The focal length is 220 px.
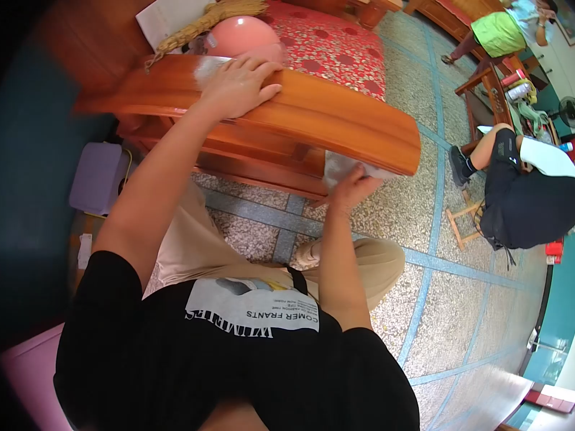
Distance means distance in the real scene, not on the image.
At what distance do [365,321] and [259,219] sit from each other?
638 mm

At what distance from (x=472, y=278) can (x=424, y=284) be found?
47.8 centimetres

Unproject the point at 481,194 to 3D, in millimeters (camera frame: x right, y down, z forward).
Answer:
(1370, -169, 1113)

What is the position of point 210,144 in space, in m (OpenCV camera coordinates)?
(-0.180, -0.163, 0.473)

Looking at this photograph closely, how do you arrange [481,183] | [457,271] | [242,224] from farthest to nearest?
[481,183] → [457,271] → [242,224]

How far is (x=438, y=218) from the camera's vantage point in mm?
1018

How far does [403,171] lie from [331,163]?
16.3 centimetres

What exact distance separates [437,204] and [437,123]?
53.9 cm

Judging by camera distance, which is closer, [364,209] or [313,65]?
[313,65]

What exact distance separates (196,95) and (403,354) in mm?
1327

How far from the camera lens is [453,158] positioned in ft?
3.339

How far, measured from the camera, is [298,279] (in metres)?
0.459

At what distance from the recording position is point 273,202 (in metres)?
0.902

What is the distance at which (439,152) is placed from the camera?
41.45 inches

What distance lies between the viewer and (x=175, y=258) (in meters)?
0.414

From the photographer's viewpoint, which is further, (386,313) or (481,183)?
(481,183)

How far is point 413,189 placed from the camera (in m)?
1.001

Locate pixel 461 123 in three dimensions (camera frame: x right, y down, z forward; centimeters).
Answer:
(123.9, -69.3, 112.3)

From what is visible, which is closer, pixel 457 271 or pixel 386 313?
pixel 386 313

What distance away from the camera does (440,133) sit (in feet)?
3.502

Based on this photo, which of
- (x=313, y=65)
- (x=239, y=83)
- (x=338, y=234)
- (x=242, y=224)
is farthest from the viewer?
(x=242, y=224)

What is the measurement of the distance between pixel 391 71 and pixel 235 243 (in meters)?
1.320

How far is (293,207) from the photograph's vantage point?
2.989 feet
